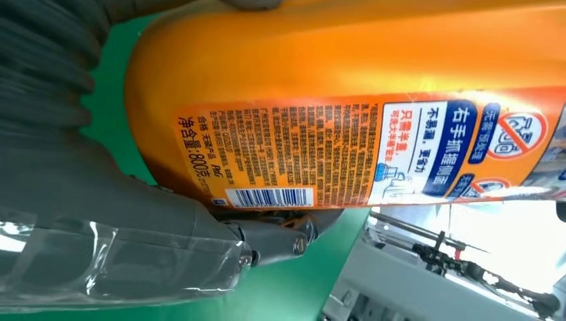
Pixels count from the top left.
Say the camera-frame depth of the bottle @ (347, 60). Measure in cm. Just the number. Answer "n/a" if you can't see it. 12
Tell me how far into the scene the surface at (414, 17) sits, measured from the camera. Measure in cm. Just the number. 11
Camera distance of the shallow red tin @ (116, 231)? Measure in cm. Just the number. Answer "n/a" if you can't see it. n/a
